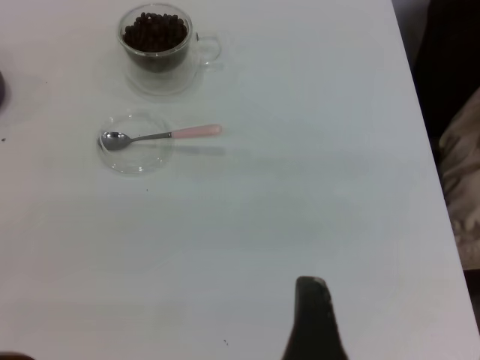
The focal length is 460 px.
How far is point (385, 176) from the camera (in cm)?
53.6
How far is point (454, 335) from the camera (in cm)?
45.2
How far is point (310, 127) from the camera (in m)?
0.57
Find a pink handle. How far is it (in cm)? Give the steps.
Position in the image: (207, 130)
Endpoints: (171, 135), (221, 128)
Size in the image = sqrt((221 - 171)^2 + (135 - 128)^2) = 50 px
True size: about 6.1 cm
Depth = focal length * true size / size in the image = 460 * 6.1 / 50 = 56.1 cm
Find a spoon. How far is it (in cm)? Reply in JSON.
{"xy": [114, 140], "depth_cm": 54.0}
